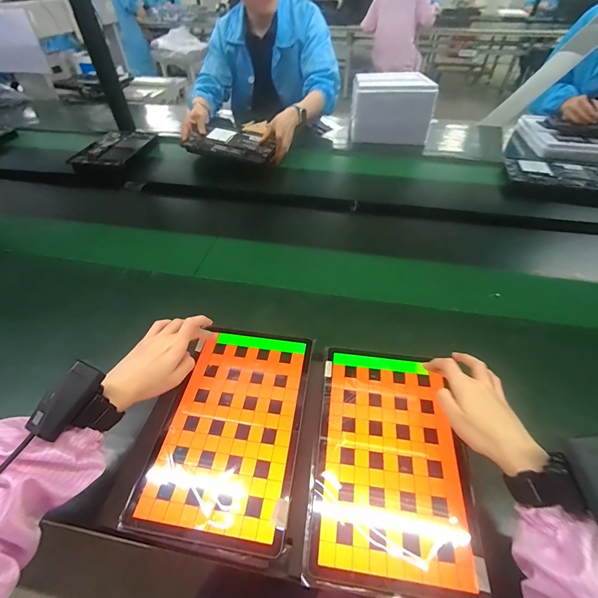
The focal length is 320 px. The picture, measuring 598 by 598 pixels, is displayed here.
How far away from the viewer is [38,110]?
132.8 centimetres

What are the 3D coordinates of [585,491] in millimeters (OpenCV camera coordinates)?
(218, 147, 242)

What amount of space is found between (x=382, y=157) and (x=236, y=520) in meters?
1.066

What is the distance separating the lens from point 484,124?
1.084 meters

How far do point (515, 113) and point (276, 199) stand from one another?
2.817 ft

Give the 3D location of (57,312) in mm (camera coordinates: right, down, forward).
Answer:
(-440, 25, 578)

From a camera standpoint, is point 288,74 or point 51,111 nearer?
point 288,74

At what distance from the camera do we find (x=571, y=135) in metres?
0.962

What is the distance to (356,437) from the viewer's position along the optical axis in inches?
14.82

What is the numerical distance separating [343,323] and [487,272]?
0.326 meters

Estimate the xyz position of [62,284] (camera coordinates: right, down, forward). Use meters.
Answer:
(-0.439, -0.026, 0.588)

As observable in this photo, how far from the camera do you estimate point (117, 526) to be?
12.88 inches

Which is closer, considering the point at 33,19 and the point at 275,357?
the point at 275,357

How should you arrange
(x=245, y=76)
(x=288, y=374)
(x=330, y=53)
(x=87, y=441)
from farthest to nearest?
(x=245, y=76), (x=330, y=53), (x=288, y=374), (x=87, y=441)

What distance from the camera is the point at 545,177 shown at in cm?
80.5

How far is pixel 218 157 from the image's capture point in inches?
35.15

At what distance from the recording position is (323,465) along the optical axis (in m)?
0.357

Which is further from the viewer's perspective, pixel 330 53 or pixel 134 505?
pixel 330 53

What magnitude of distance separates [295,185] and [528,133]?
2.552 ft

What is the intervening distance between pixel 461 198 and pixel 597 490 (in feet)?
2.789

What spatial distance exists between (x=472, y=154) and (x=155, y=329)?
1.138 metres

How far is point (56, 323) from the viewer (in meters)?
0.572

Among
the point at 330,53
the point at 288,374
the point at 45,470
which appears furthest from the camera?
the point at 330,53
